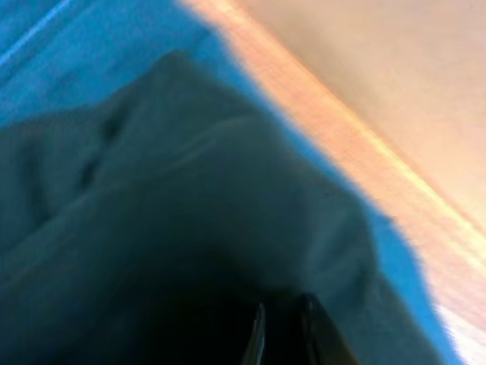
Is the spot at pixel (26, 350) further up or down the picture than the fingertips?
down
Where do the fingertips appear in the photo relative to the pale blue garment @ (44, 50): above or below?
below
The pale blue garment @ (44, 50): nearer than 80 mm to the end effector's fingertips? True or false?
false
